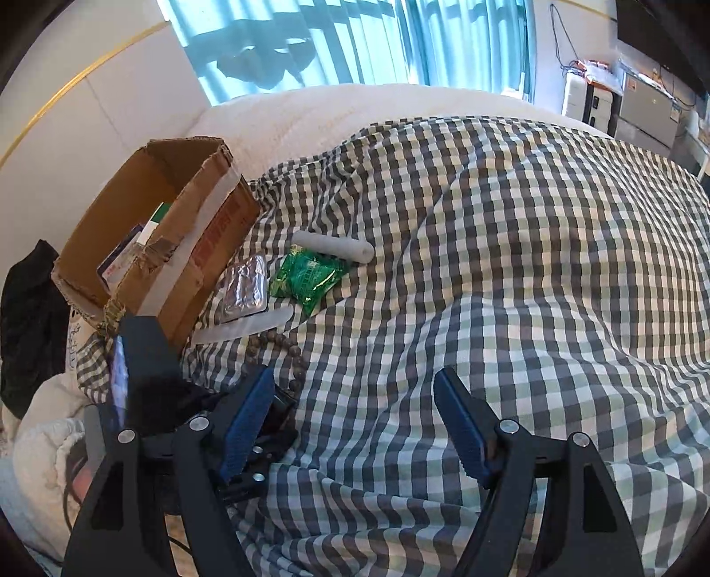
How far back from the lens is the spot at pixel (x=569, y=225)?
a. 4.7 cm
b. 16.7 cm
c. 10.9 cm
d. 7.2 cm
b.
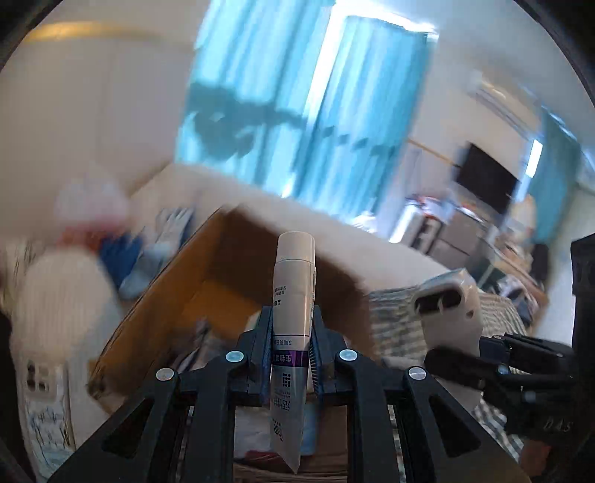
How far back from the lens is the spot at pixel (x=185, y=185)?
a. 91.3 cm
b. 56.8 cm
b.
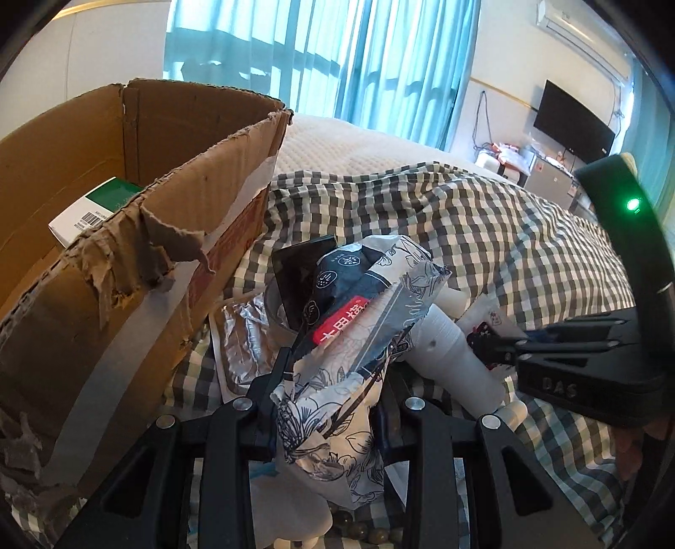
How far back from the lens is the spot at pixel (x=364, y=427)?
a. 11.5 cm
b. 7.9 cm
b.
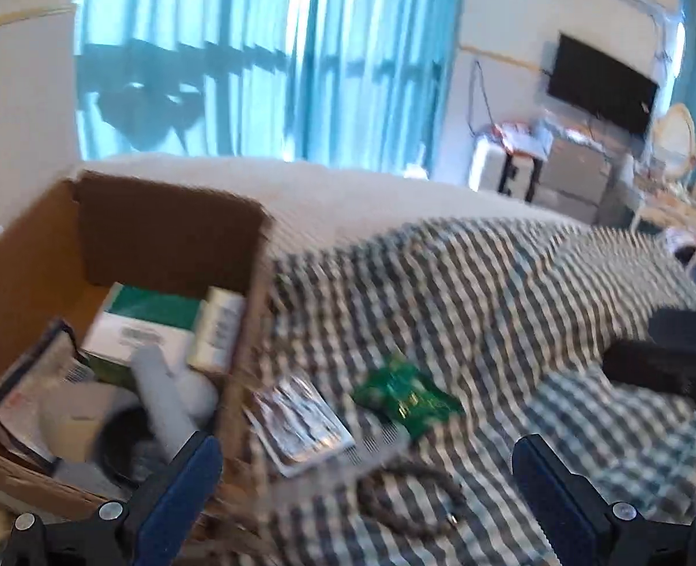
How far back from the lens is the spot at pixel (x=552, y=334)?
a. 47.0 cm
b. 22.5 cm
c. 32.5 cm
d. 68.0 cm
c.
